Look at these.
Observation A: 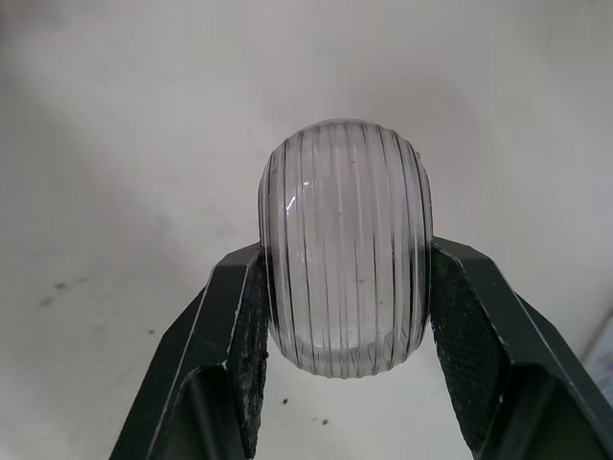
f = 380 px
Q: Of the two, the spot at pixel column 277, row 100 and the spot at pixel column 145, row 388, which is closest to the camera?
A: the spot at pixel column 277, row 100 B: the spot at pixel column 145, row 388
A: B
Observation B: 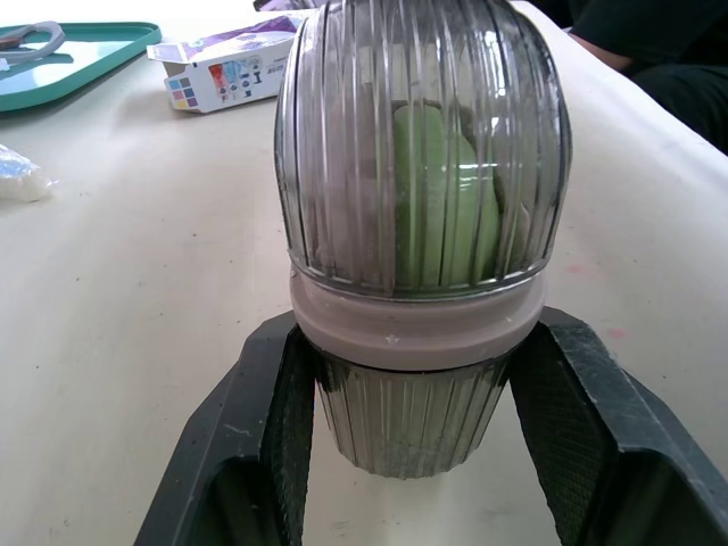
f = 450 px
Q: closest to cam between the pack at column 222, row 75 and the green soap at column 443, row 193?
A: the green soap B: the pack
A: A
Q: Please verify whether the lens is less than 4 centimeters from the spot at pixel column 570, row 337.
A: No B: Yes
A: A
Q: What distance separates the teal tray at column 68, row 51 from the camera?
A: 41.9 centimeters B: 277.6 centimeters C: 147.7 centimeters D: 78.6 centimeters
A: A
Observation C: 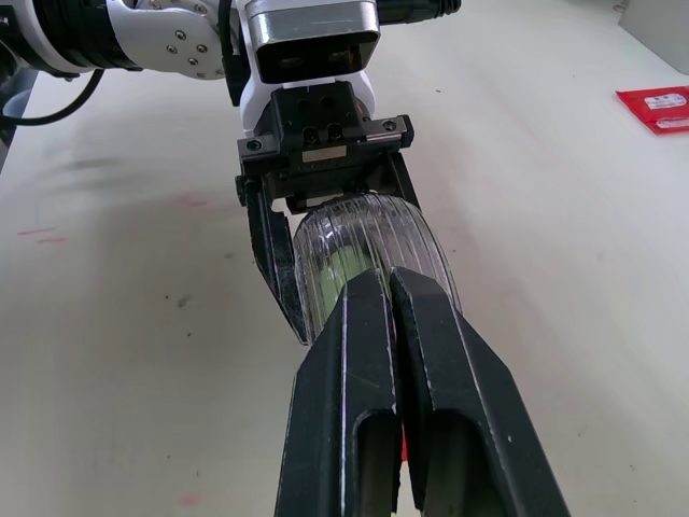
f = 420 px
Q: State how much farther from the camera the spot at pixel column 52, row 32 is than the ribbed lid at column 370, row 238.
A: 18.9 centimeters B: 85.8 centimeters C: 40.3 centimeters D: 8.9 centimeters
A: D
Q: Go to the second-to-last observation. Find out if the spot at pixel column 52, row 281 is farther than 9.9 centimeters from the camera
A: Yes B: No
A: A
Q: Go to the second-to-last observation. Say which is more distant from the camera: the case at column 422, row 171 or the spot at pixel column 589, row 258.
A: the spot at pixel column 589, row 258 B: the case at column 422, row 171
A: A
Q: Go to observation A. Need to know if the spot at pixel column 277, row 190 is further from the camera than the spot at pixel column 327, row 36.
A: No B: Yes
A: A
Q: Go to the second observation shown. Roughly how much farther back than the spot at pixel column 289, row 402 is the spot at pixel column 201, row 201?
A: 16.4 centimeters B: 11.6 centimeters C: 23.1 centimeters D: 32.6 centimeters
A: A
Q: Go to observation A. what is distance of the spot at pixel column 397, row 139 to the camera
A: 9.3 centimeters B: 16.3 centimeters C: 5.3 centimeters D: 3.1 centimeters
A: A
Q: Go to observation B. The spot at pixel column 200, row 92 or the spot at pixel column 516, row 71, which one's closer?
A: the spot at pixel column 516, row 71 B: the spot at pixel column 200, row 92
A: A
